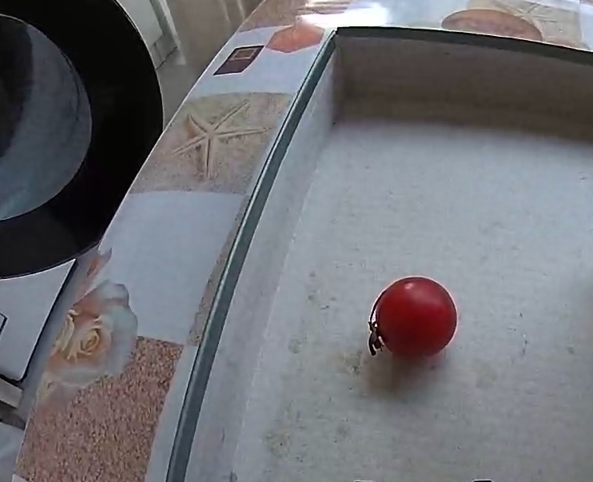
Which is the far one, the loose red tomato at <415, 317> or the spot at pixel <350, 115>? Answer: The spot at pixel <350, 115>.
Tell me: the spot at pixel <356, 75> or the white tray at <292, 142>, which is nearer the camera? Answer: The white tray at <292, 142>.
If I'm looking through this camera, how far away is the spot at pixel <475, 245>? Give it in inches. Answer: 6.2 in.
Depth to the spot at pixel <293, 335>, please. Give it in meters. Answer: 0.154 m.
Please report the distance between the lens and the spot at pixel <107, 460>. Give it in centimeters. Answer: 14.9 cm.
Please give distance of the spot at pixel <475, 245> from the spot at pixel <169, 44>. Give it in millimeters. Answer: 1407 mm.
